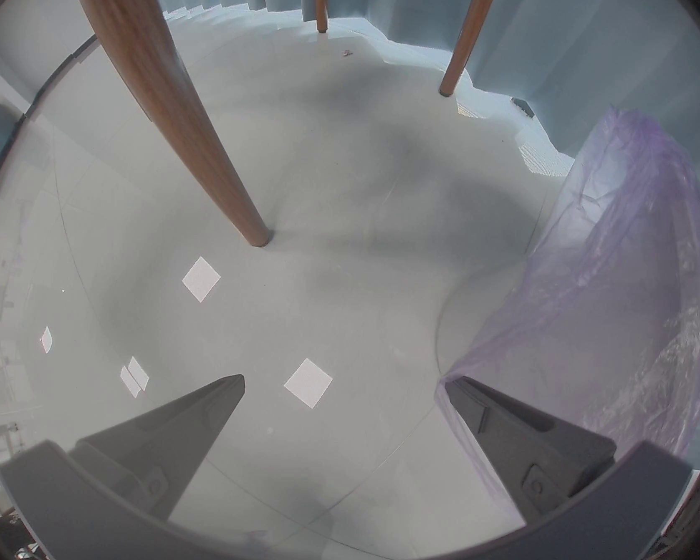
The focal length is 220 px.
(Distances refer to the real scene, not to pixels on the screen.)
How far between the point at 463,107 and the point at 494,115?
0.073 metres

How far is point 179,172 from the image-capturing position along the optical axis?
0.869 feet

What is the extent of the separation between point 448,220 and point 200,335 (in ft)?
1.164

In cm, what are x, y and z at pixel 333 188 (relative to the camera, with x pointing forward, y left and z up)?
(26.8, 2.1, 11.9)

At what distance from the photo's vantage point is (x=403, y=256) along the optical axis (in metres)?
0.260

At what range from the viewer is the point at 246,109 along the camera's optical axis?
0.945 ft

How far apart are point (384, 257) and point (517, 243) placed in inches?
8.51

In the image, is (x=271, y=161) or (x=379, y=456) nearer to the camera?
(x=379, y=456)

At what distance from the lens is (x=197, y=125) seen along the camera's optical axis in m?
0.089

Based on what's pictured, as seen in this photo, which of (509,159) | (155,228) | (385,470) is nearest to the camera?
(385,470)

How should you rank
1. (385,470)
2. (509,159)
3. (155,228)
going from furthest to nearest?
(509,159)
(155,228)
(385,470)

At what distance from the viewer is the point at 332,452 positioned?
0.221 meters

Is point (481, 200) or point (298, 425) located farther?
point (481, 200)

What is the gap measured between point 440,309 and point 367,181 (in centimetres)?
18.9

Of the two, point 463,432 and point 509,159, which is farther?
point 509,159

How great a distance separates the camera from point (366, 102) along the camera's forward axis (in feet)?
0.979

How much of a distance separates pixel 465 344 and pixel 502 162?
1.010 ft

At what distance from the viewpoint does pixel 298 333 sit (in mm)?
240

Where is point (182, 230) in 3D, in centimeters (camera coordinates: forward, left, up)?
(25.0, 23.5, 6.9)

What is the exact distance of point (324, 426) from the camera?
0.226 m

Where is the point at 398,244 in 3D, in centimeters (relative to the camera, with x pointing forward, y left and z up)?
(26.2, -6.0, 4.3)

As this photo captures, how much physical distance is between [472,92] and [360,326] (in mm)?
514

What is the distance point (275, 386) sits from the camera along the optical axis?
230 millimetres
